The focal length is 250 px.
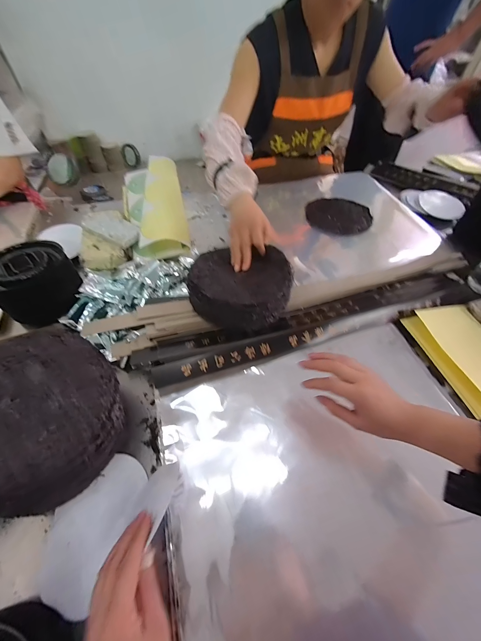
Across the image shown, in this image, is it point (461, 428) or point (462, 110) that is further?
point (462, 110)

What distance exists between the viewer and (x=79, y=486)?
1.140 feet

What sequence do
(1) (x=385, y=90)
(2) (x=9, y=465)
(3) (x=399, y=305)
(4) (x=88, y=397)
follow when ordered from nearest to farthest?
(2) (x=9, y=465) < (4) (x=88, y=397) < (3) (x=399, y=305) < (1) (x=385, y=90)

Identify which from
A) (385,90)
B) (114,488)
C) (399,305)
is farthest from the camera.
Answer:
(385,90)

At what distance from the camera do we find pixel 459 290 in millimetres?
647

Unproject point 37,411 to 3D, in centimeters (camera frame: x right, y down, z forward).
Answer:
(-24.7, 11.1, 30.7)

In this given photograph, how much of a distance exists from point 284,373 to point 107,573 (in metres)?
0.361

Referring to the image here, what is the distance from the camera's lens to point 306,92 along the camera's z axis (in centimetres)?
70.8

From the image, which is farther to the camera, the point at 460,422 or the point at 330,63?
the point at 330,63

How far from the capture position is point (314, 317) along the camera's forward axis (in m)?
0.536

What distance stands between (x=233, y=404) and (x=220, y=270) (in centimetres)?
26.2

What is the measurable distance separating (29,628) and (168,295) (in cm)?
48.3

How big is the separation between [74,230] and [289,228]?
77.0 centimetres

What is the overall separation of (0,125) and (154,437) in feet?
3.152

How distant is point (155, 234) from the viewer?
0.670m

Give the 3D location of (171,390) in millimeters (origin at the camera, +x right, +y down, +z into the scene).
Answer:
(-126, 127, 461)

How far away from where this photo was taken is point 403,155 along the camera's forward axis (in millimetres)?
1669

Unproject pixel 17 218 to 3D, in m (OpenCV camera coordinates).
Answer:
(-0.695, -0.316, 0.787)

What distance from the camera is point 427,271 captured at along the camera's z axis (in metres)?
0.644

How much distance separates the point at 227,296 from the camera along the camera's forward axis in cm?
45.4

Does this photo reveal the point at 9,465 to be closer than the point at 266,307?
Yes

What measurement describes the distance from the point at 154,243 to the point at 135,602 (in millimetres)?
618

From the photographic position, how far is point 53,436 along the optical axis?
29.5cm
